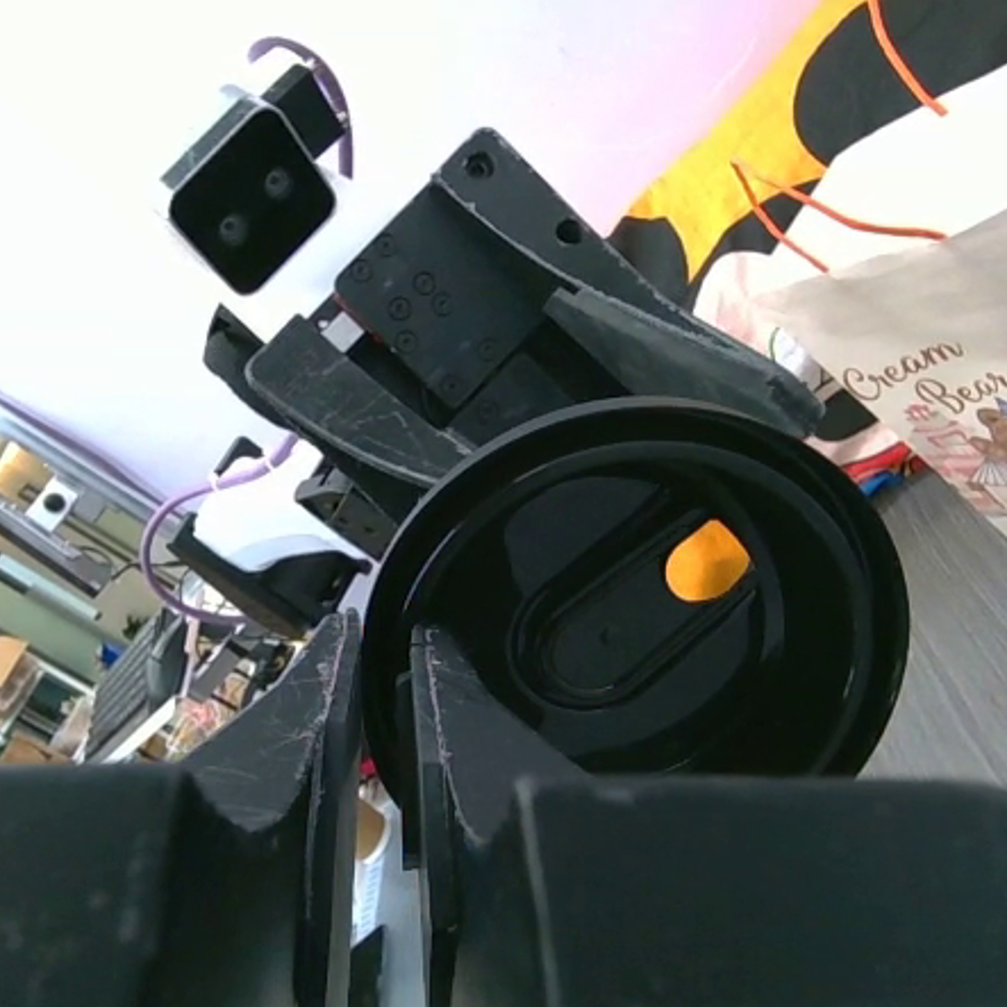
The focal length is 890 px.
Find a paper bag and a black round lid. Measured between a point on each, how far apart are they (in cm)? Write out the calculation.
Paper bag: at (980, 339), depth ~ 44.6 cm
Black round lid: at (535, 551), depth ~ 15.1 cm
Gap across the image ~ 28.6 cm
Depth gap = 44.6 - 15.1 = 29.5 cm
Distance = sqrt(gap across the image**2 + depth gap**2) = sqrt(28.6**2 + 29.5**2) = 41.1 cm
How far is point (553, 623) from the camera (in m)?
0.15
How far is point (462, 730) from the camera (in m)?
0.09
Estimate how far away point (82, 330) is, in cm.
90.7
